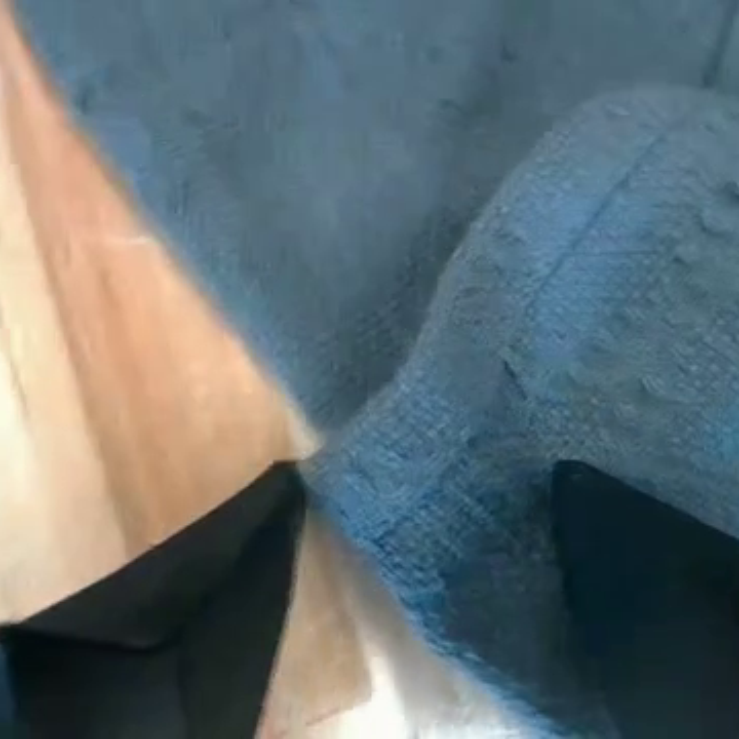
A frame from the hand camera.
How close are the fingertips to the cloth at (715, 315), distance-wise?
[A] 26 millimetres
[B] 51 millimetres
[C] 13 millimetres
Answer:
[B]
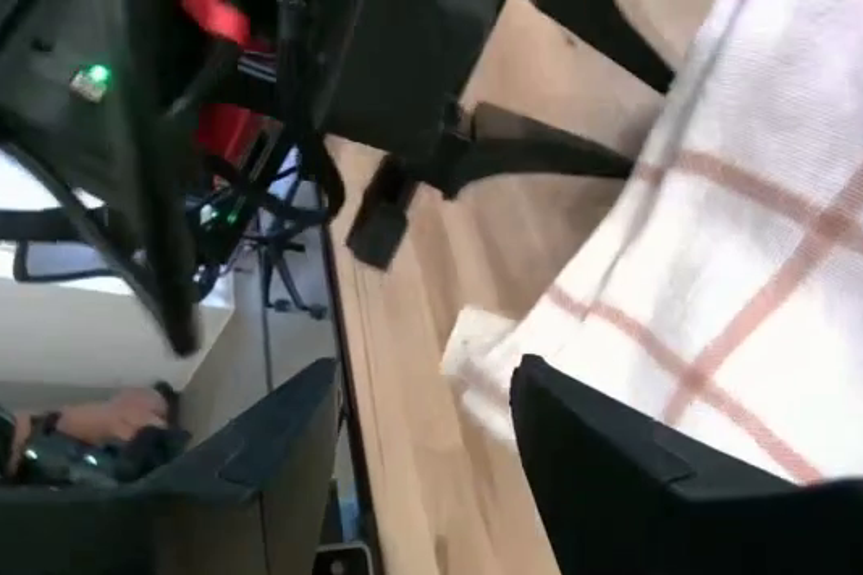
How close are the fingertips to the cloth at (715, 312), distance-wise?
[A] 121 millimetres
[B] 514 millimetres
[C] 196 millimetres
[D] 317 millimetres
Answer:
[A]
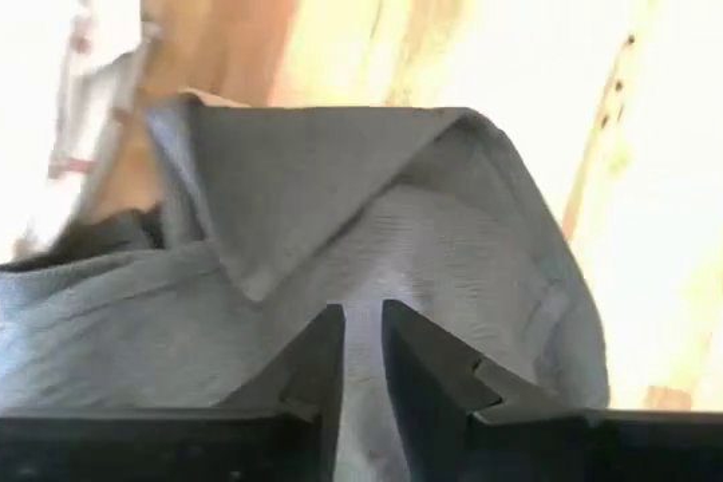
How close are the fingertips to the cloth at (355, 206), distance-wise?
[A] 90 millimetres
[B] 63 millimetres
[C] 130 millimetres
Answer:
[A]
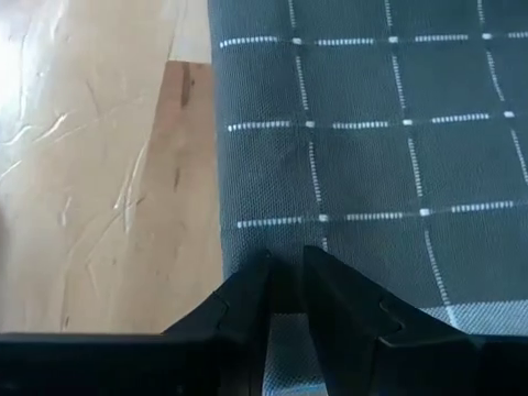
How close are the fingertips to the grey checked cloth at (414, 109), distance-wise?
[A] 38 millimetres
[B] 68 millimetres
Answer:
[B]
